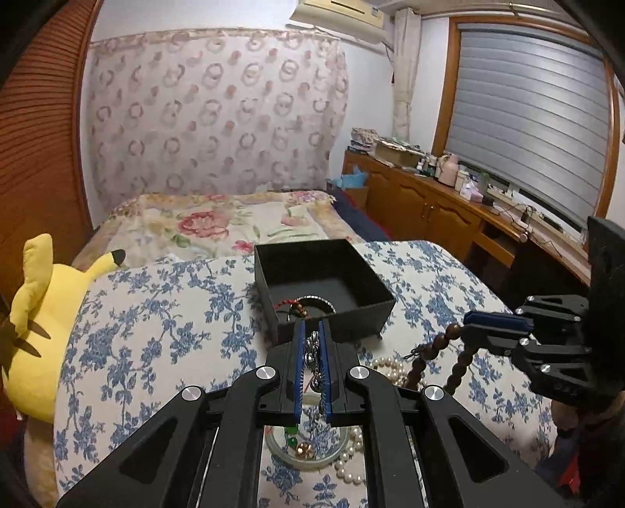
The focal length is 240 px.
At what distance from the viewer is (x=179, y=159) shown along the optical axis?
1.621m

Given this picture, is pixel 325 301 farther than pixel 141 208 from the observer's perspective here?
No

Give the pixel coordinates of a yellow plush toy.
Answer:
[37,321]

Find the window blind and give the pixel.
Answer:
(527, 117)

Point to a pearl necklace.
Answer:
[351,451]

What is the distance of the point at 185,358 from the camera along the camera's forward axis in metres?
0.207

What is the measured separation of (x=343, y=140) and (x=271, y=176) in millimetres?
799

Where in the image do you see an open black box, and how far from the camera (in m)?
[324, 289], 0.325 m

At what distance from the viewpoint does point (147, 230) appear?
887mm

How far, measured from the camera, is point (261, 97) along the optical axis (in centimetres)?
160.0

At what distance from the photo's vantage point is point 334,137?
6.679ft

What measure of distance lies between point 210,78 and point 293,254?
6.392ft

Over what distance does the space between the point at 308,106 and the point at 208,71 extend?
0.936 m

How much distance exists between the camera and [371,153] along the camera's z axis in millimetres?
1893

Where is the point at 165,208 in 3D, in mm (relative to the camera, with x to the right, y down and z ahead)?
(-788, -306, 1088)

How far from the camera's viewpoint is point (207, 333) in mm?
239

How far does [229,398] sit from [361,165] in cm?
220.4

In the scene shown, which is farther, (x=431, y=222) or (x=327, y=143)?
(x=327, y=143)

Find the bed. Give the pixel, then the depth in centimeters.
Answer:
[156,344], 21.1 centimeters

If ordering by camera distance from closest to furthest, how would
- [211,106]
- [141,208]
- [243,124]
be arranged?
[141,208], [211,106], [243,124]

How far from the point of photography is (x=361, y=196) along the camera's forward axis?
192.6 cm

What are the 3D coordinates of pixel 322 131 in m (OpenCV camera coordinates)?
(0.088, -1.220, 1.948)

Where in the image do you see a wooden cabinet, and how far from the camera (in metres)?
(422, 207), 1.480 metres
